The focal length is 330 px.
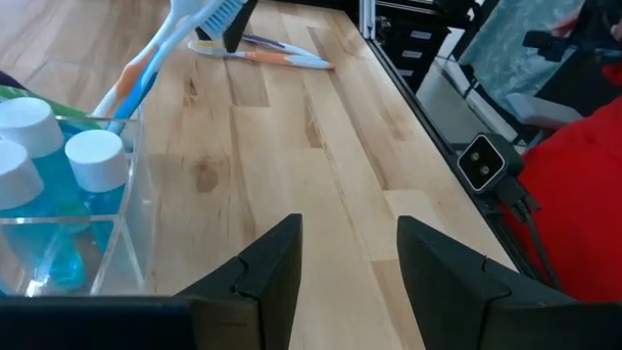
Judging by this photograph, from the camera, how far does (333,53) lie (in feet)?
1.577

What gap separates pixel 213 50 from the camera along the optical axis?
41.2 centimetres

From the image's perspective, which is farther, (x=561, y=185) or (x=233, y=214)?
(x=561, y=185)

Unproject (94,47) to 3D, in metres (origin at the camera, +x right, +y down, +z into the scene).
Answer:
(-0.237, -0.140, 0.366)

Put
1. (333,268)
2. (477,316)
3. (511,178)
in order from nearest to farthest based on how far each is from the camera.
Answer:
(477,316) < (333,268) < (511,178)

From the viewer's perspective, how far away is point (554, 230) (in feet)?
1.641

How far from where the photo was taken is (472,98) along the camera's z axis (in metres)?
2.247

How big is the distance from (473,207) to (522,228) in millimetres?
46

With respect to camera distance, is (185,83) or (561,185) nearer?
(185,83)

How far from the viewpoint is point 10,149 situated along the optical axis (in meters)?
0.143

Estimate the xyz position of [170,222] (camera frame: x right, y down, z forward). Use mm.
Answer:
(-103, 35, 243)

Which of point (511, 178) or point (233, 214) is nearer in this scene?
point (233, 214)

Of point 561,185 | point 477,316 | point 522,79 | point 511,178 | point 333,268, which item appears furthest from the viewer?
point 522,79

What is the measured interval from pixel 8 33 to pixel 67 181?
1.006 ft

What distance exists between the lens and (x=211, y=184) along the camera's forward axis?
0.902 feet

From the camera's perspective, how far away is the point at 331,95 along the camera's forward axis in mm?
403

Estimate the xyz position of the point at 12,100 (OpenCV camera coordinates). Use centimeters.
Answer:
(-14.3, -3.6, 16.1)

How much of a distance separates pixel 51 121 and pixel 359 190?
0.226 meters

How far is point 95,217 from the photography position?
15.1 centimetres

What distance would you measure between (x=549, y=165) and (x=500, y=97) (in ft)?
5.788

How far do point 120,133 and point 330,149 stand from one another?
19.3 centimetres

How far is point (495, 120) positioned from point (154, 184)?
2.252 meters

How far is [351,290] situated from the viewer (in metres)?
0.237
